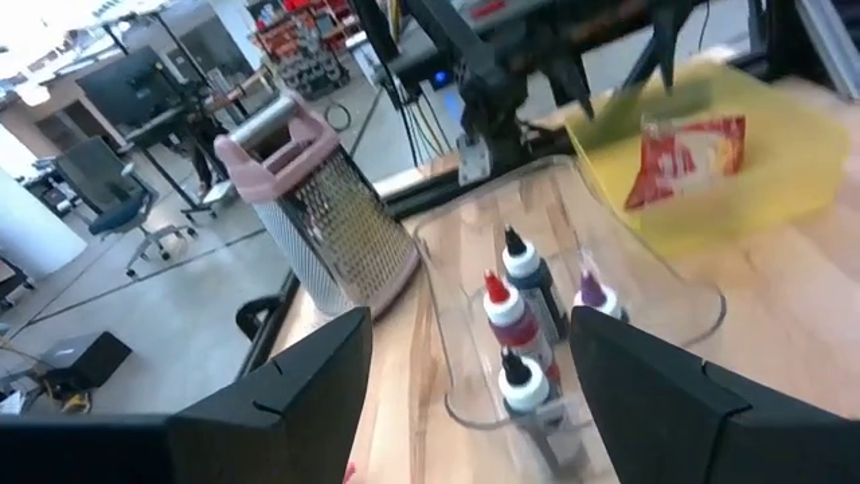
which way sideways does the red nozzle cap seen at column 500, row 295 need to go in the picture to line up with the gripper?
Left

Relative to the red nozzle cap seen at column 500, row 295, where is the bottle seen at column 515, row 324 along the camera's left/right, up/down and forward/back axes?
Right: 0.011 m; down: 0.022 m; forward: 0.004 m

